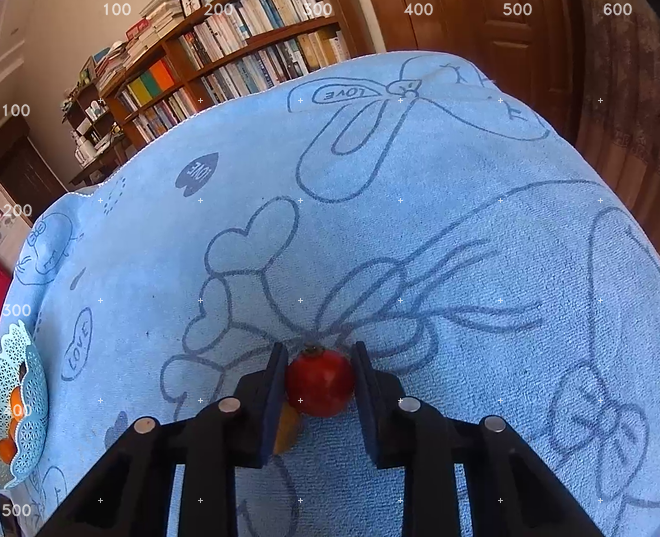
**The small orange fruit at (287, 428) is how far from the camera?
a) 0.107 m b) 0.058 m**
a

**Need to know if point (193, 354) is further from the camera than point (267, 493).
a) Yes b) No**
a

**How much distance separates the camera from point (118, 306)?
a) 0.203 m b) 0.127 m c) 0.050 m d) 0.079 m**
a

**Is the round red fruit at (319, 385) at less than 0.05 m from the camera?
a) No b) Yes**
a

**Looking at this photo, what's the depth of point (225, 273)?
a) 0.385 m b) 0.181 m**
b

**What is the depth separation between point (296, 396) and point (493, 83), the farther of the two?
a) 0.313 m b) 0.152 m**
b

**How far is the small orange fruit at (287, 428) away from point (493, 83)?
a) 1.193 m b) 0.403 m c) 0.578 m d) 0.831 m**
b

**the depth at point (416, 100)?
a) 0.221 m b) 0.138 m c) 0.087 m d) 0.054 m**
a

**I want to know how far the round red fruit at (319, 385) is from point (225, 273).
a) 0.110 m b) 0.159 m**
a

